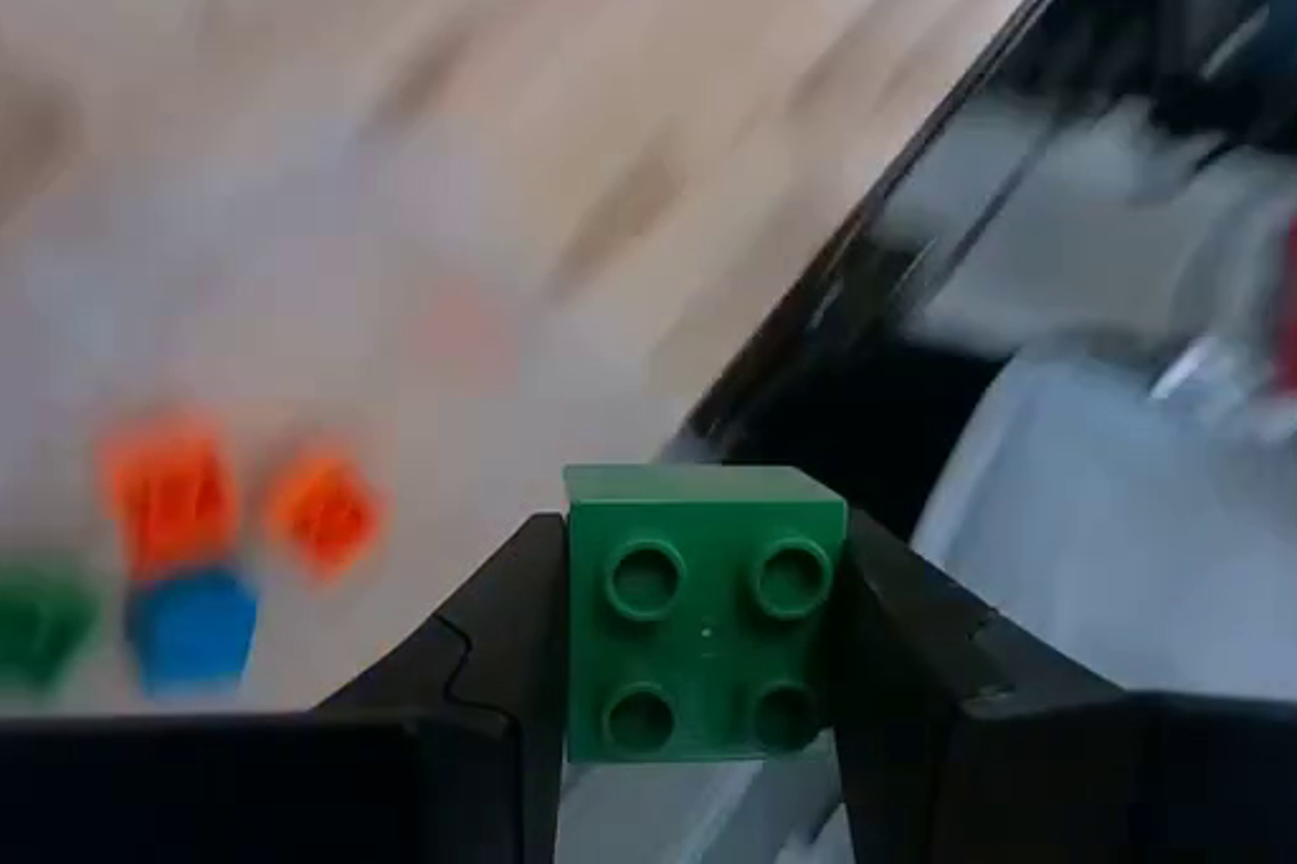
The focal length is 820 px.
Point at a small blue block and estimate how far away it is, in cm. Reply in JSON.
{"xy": [191, 614], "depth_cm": 28.0}
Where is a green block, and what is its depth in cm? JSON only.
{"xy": [18, 614], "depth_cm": 24.9}
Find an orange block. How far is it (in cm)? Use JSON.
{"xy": [170, 482], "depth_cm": 26.7}
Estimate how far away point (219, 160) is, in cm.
24.6
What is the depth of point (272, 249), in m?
0.265
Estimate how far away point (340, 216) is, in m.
0.276
